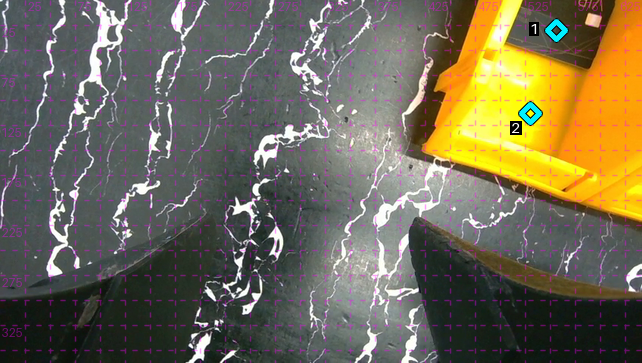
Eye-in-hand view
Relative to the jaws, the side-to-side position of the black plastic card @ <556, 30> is 19 centimetres to the right.
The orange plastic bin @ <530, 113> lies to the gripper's right.
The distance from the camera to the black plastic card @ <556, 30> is 25 centimetres.
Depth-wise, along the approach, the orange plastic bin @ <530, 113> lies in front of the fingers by 12 centimetres.
